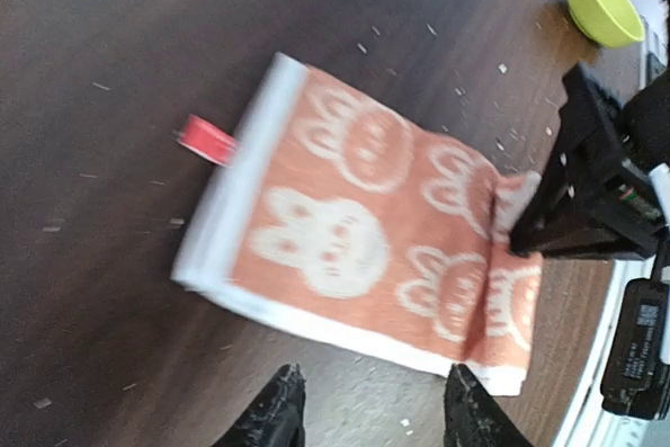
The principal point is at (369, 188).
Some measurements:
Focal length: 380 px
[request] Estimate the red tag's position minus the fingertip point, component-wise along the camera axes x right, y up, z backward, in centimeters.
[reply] (-8.7, 7.8, -9.7)
